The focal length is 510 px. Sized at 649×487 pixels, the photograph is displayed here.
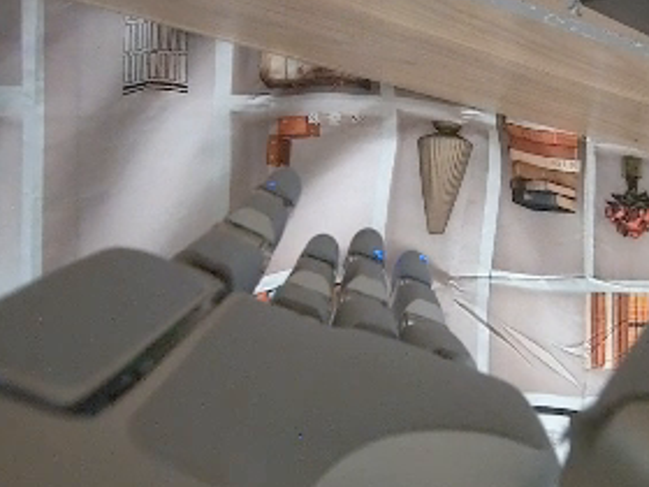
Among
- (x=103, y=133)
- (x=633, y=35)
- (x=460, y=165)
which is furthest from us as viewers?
(x=460, y=165)

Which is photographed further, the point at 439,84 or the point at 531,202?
the point at 531,202

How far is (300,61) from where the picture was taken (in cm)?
60.0

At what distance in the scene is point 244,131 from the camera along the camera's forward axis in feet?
2.00

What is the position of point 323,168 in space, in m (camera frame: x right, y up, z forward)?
(0.003, 0.083, 0.612)

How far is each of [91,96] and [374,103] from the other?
0.976 feet

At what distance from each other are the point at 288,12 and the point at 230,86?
0.506 feet

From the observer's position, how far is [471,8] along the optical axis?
0.39 meters

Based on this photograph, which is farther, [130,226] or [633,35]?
[130,226]

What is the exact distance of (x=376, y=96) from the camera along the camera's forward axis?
0.62 m

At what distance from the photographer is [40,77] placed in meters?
0.56

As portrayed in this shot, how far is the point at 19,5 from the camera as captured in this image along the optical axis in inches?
21.73

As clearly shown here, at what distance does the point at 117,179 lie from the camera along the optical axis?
1.928ft

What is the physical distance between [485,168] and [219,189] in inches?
13.01

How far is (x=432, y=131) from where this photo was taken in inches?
24.85

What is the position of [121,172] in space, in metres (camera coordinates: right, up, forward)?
(-0.204, 0.071, 0.588)

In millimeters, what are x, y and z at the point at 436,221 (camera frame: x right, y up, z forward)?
(149, 27, 654)

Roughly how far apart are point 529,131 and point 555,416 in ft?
1.22

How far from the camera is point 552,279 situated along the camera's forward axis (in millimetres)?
676

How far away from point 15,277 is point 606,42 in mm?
591

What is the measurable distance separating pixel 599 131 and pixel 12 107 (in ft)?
2.21

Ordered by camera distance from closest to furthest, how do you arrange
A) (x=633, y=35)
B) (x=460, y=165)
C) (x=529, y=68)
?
(x=633, y=35)
(x=529, y=68)
(x=460, y=165)

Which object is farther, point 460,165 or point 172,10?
point 460,165
